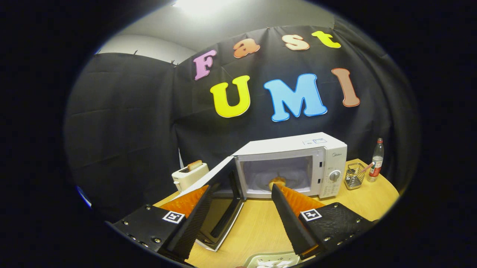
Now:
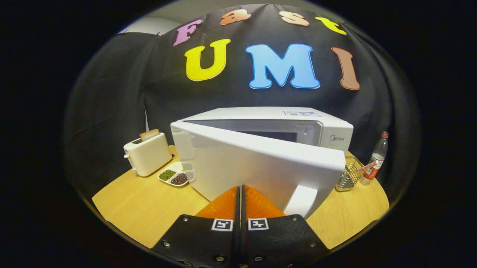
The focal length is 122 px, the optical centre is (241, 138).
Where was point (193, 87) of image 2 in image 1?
[222, 122]
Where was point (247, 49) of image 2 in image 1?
[265, 85]
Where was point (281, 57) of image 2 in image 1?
[294, 90]
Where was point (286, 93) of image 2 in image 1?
[301, 122]
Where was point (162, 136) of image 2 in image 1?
[205, 166]
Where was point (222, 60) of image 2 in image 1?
[247, 98]
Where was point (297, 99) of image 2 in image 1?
[311, 126]
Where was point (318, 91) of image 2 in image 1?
[326, 115]
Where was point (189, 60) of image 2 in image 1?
[216, 97]
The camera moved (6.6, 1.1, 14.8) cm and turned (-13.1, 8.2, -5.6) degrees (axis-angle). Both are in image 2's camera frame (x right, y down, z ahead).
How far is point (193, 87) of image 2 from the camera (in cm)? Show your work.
Same point in image 1: (222, 122)
Lens distortion: too large to triangulate
Depth ~ 60.6 cm
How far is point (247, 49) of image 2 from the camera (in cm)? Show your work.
Same point in image 1: (265, 85)
Lens distortion: too large to triangulate
Depth ~ 46.1 cm
